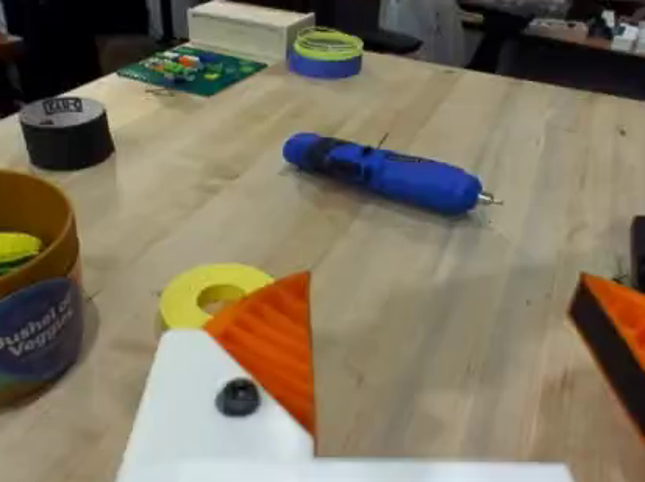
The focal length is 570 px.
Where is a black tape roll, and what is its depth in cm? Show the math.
Pixel: (66, 122)
Edge pixels: (27, 143), (106, 123)
Size in pixels = sqrt((106 - 27)^2 + (143 - 123)^2) = 81 px
Actual size: about 7.9 cm
Depth = focal length * actual size / size in pixels = 570 * 7.9 / 81 = 55.6 cm
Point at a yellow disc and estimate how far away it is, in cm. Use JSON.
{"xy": [217, 281], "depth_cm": 42.8}
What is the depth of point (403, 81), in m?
0.86
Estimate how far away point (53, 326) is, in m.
0.33
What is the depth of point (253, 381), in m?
0.14
